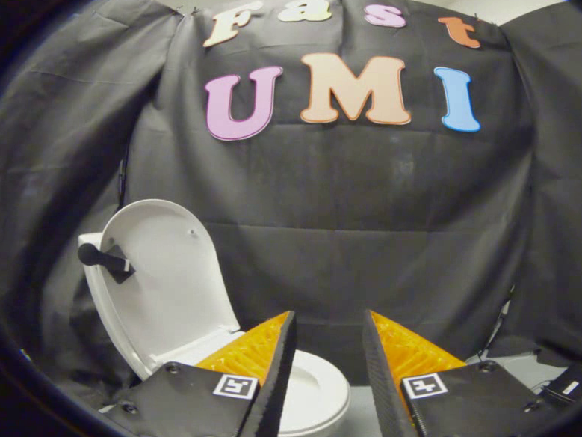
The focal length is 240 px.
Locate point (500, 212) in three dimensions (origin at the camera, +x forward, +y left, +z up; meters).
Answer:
(0.601, -0.693, 0.024)

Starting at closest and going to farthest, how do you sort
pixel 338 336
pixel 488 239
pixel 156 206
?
1. pixel 156 206
2. pixel 488 239
3. pixel 338 336

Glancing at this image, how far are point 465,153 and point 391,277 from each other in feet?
1.739

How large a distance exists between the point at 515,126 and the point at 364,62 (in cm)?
61.8

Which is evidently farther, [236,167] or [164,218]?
[236,167]

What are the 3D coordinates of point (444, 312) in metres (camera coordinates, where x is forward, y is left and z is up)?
(0.659, -0.508, -0.376)

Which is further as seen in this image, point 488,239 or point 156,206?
point 488,239

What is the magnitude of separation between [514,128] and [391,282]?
0.802 metres

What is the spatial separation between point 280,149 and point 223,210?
0.297m

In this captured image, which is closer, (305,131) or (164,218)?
(164,218)

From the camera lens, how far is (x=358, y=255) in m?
0.731

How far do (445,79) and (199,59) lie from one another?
969mm

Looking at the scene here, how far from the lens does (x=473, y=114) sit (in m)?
0.579

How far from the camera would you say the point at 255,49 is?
0.711 meters

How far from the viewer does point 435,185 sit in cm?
64.8

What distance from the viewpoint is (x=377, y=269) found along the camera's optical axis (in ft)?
2.371

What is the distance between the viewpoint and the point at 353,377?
2.465 ft

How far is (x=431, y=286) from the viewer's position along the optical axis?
0.684m

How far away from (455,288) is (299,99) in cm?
88.5

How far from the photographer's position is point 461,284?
25.27 inches

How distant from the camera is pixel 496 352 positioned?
0.588 metres

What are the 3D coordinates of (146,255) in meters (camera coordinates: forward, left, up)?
(0.484, 0.336, -0.093)

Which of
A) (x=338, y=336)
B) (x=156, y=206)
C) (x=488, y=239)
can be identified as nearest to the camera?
(x=156, y=206)
